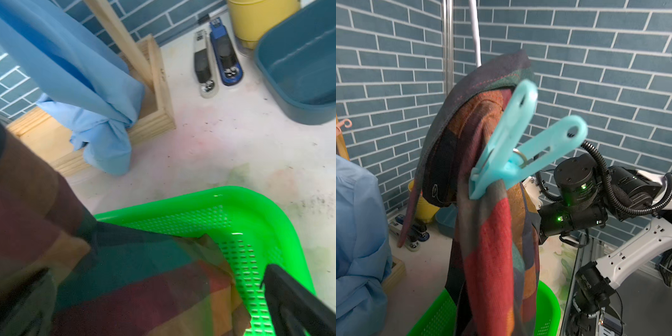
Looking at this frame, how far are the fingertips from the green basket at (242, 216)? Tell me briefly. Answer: 219 mm.
